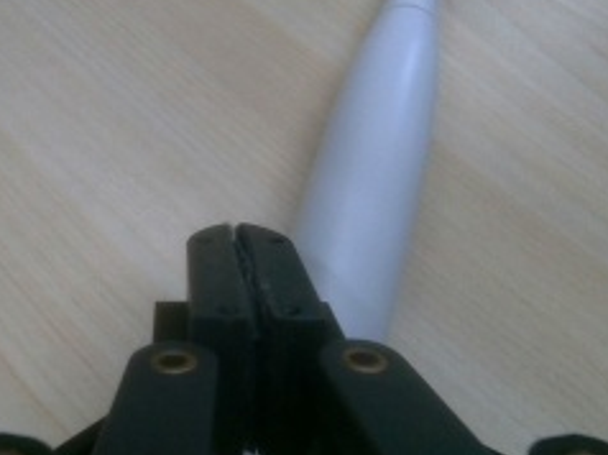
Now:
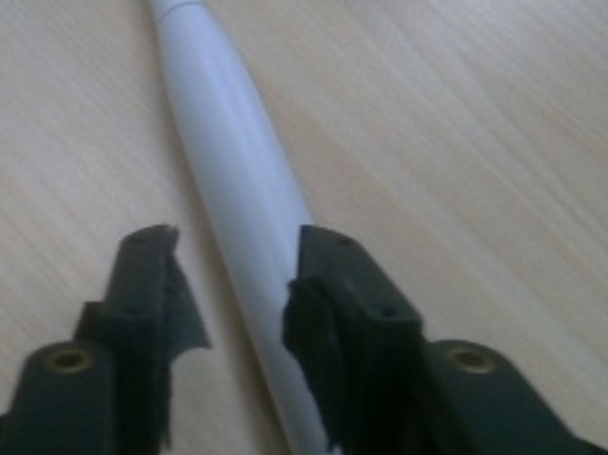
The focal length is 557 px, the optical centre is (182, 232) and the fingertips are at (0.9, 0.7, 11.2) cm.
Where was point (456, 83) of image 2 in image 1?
[594, 80]
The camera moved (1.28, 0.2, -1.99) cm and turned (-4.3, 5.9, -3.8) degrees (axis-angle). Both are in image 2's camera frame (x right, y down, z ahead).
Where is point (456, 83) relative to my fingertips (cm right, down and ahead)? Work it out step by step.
Match in image 1: (594, 80)
Lens distortion: small
Corrected for the turn = (594, 80) rotated by (4.3, -5.9, 3.8) degrees = (528, 71)
Parallax in x = 528 − 456 = 72 px
Pixels from centre = 528 − 182 = 346 px
Depth = (focal length × move right − pixels from centre × move ahead) ÷ parallax = (557 × 1.28 − 346 × (-1.99)) ÷ 72 = (712.96 − (-688.54)) ÷ 72 = 1401.5 ÷ 72 = 19.5 cm
Right of the camera = (x − centre x) × depth ÷ focal length = (456 − 182) × 19.5 ÷ 557 = 9.6 cm
Down from the camera = (y − centre y) × depth ÷ focal length = (83 − 232) × 19.5 ÷ 557 = -5.2 cm
Offset = (right, down, depth) − fingertips = (9.6, -5.2, 19.5) − (0.9, 0.7, 11.2) = (8.7, -5.9, 8.3) cm
Between the fingers? no
